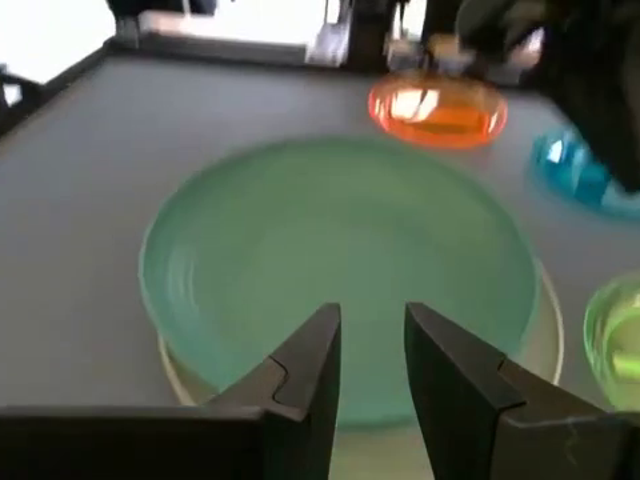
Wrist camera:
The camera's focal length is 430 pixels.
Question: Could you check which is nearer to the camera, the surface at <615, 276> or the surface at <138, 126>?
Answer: the surface at <615, 276>

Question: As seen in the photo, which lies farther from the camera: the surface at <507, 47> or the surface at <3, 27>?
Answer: the surface at <3, 27>

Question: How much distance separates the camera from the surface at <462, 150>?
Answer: 0.455 m

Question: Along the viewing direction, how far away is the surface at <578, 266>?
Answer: 0.336 m

